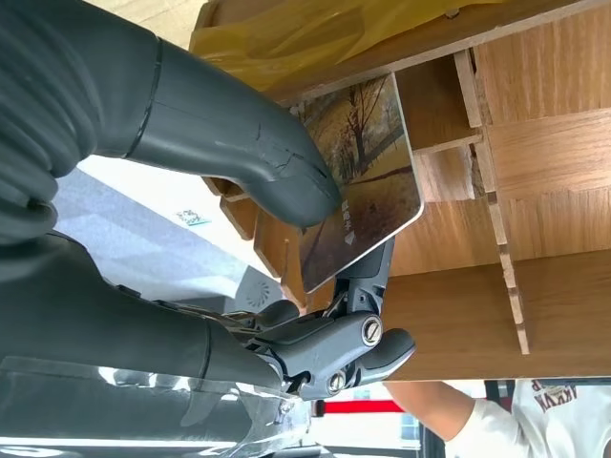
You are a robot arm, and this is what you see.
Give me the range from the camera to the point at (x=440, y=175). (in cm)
Roughly 16.8 centimeters.
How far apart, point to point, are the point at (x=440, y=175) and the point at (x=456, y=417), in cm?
Roughly 68.0 centimeters.
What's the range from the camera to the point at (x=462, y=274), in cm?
Roughly 23.6 centimeters.
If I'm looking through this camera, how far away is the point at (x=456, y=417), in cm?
Roughly 70.5 centimeters.
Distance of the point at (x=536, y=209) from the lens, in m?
Roughly 0.194 meters.
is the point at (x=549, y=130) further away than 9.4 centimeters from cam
Yes.
